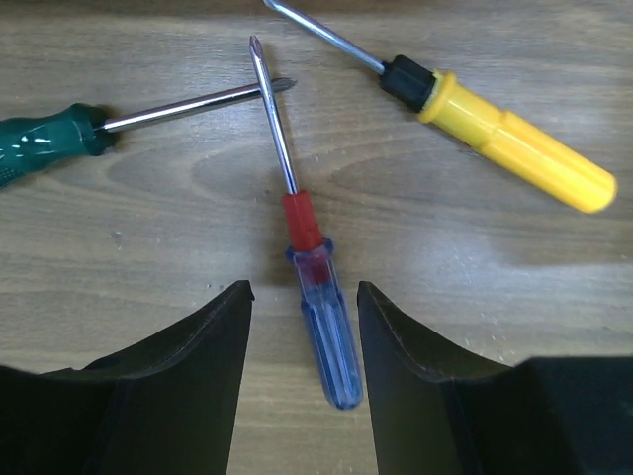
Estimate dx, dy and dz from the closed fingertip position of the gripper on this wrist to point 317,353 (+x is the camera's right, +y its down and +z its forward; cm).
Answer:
(0.6, 2.9, 1.8)

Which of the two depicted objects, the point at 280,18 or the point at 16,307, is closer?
the point at 280,18

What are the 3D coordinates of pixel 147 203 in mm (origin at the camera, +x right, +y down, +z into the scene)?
(-73, -17, 164)

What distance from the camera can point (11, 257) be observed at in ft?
0.570

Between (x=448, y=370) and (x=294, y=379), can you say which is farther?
(x=294, y=379)

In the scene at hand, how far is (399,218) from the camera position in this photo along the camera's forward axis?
16.4cm

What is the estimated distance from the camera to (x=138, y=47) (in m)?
0.145

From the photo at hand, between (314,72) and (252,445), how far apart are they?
0.610 ft

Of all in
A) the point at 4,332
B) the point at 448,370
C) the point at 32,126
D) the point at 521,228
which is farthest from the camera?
the point at 4,332

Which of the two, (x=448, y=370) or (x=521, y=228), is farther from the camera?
(x=521, y=228)

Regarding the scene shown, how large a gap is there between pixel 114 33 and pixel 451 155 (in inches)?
5.42

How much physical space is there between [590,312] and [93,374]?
198 mm

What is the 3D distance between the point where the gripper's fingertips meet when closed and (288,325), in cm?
3.9

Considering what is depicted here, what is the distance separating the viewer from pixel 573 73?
0.144m

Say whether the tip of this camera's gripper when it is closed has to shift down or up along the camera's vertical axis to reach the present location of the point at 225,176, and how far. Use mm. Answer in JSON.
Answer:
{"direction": "up", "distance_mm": 46}

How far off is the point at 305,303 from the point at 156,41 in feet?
0.382

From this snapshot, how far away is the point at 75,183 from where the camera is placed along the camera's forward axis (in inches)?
6.39

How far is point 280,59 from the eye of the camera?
14.5 centimetres

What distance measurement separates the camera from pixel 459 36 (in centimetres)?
14.1

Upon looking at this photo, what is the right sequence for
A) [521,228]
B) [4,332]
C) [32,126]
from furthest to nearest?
[4,332], [521,228], [32,126]

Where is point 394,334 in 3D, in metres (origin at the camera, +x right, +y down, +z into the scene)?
(0.018, 0.022, 0.092)

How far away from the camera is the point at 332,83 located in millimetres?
148

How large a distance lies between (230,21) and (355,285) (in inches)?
4.59

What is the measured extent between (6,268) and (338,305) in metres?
0.153

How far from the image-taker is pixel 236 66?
14.6 centimetres

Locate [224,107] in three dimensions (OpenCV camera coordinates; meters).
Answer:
(-0.037, -0.053, 0.151)

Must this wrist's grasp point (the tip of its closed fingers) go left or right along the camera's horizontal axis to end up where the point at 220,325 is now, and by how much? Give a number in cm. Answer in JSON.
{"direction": "left", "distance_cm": 2.0}
